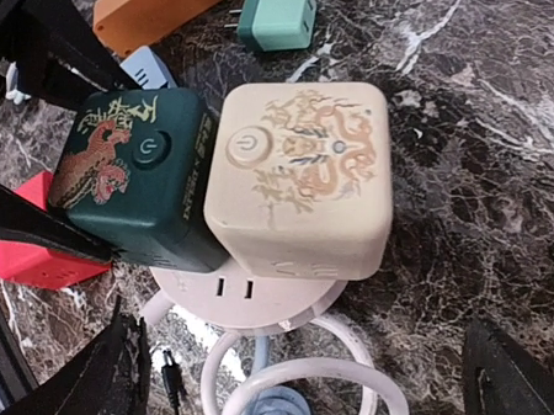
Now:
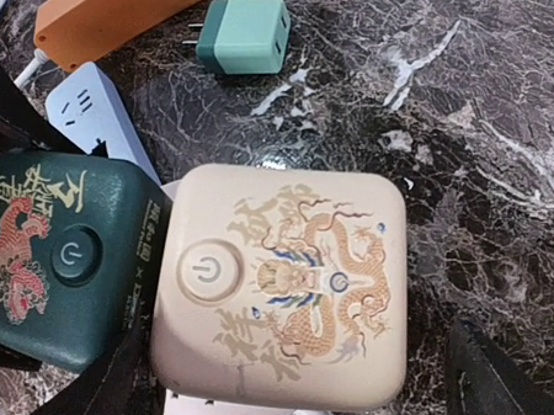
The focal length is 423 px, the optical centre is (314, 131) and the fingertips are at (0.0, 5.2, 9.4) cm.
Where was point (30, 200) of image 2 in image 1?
[113, 121]
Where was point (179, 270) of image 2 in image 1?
[227, 147]
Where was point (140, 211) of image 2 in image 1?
[198, 119]
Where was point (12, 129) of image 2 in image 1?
[100, 72]
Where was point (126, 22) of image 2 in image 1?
[174, 12]
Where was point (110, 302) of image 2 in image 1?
[176, 177]
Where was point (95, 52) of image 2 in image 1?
[148, 38]
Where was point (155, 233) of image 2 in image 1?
[208, 138]
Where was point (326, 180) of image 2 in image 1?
[329, 87]
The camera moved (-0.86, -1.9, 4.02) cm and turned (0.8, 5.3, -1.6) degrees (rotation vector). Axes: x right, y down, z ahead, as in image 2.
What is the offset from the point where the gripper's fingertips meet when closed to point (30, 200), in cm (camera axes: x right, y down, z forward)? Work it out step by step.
Match in image 1: (113, 121)
Lens distortion: too large to triangulate
Depth: about 9.4 cm
Right of the camera: about -7.6 cm
Down from the camera: about 1.8 cm
Offset = (right, down, depth) - fingertips = (-7.6, 1.8, 9.4) - (0.0, 5.2, 9.4) = (-7.6, -3.4, 0.0) cm
Between the fingers? no
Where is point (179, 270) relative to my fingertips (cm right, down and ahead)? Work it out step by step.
Match in image 1: (227, 147)
Lens distortion: too large to triangulate
Depth: about 8.7 cm
Right of the camera: about -3.0 cm
Down from the camera: about 3.1 cm
Offset = (right, down, depth) - fingertips = (-3.0, 3.1, 8.7) - (0.0, 5.2, 9.4) = (-3.0, -2.1, -0.7) cm
Between the fingers? no
